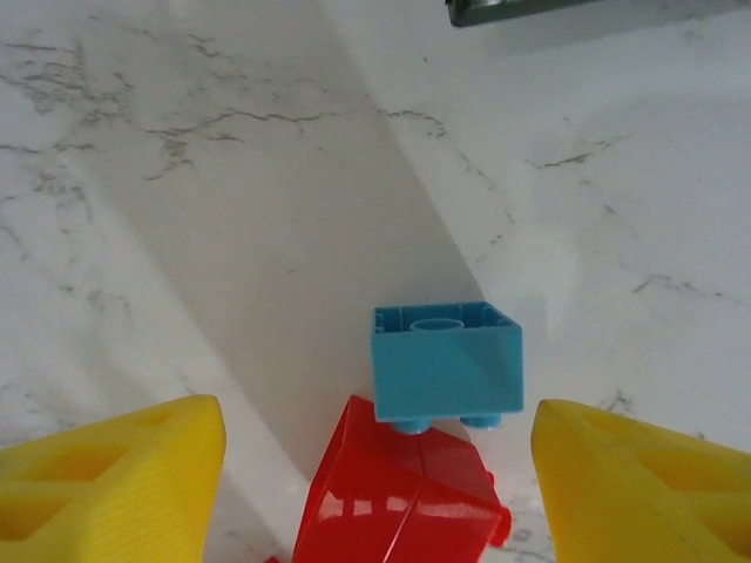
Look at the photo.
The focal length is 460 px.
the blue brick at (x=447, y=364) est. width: 3.1 cm.
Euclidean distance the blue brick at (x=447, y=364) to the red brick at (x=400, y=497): 3.1 cm.
